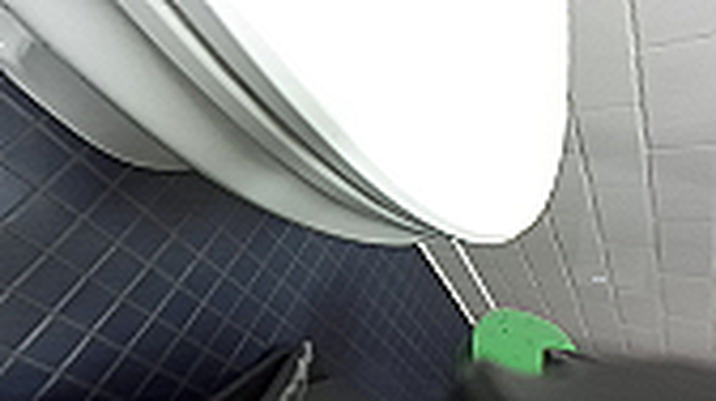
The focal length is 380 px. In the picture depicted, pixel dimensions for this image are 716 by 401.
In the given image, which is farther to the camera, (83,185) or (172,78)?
(83,185)

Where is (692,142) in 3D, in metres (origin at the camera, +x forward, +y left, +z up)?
(0.522, -0.468, 0.094)

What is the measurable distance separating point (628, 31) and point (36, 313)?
2.557 ft

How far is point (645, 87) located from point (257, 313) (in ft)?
2.201

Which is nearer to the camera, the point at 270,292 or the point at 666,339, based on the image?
the point at 270,292

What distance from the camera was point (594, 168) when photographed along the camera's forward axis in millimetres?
626

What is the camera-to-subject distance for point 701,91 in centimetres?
47.0

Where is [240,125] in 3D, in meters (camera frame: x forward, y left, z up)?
(0.145, 0.043, 0.032)

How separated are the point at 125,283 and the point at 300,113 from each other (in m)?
0.500

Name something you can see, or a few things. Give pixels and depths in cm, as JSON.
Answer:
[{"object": "pale wall tiles", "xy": [658, 159], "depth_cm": 56.3}, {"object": "dark blue tiled floor", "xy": [129, 275], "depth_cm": 51.9}]

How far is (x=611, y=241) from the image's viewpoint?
734 millimetres

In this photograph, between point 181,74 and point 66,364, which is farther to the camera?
point 66,364

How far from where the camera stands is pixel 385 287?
0.951 meters

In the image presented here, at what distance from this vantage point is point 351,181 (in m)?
0.172

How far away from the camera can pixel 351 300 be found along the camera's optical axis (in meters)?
0.857

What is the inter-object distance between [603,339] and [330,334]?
0.759 meters

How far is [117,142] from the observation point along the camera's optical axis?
0.462m

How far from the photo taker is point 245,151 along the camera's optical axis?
173 mm
